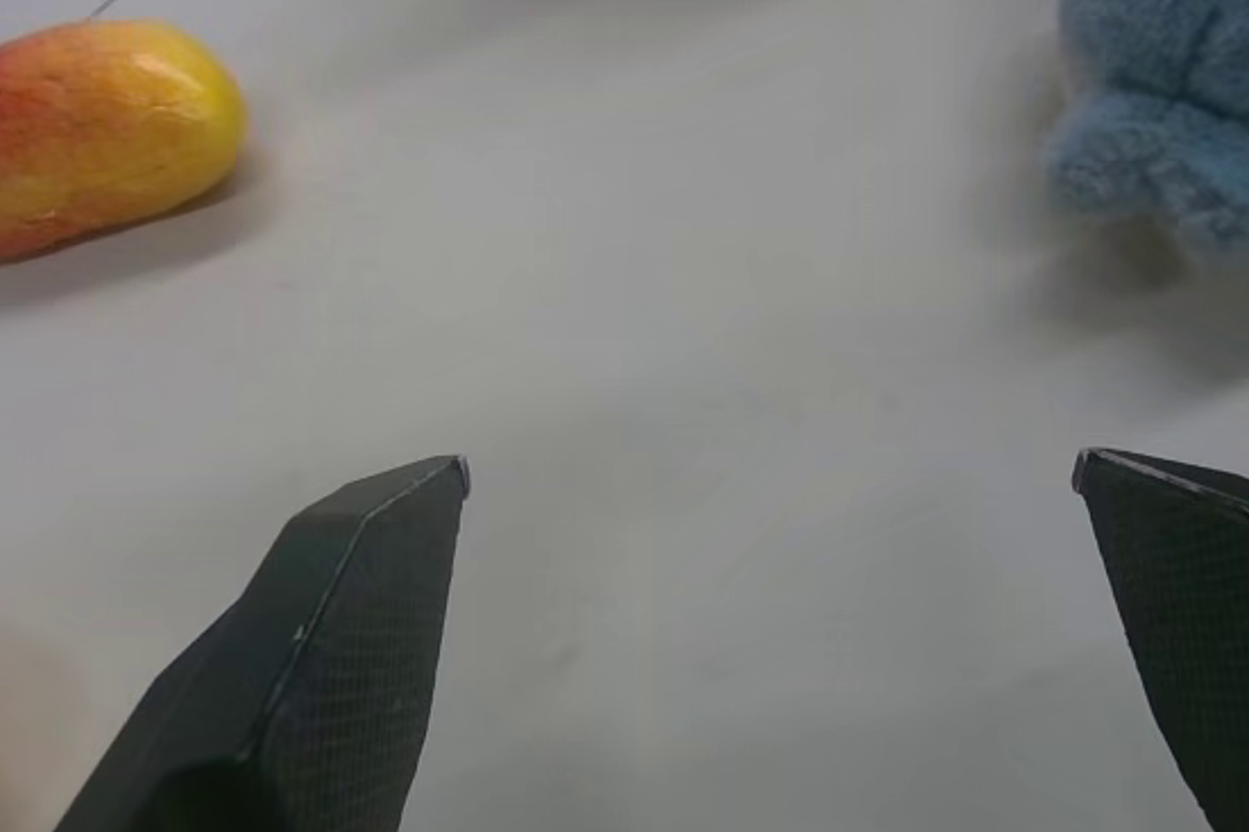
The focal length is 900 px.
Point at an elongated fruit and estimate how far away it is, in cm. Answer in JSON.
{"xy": [85, 130], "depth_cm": 20.4}
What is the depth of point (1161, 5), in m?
0.134
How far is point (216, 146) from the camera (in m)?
0.211
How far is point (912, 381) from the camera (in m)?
0.146
